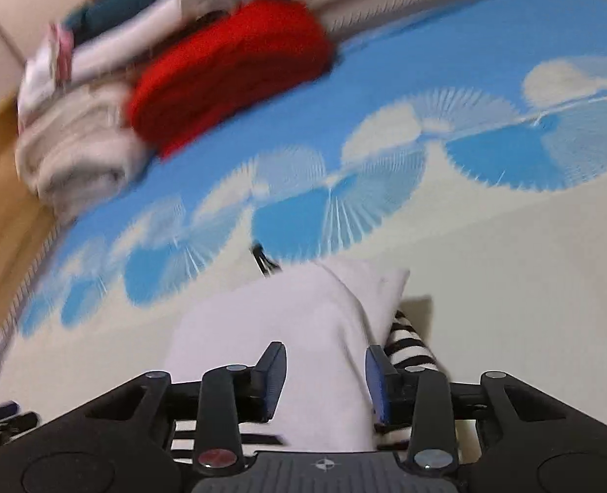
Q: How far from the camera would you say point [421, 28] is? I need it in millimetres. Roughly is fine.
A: Estimated at 774mm.
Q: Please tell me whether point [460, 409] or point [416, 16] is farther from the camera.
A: I'd go with point [416, 16].
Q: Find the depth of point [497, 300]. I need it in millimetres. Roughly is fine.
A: Maybe 269mm.
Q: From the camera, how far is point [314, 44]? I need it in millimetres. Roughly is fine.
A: Estimated at 798mm.
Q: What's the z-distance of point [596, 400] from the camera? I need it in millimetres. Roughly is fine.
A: About 173mm.
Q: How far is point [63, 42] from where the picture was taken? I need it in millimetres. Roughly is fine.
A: About 883mm from the camera.
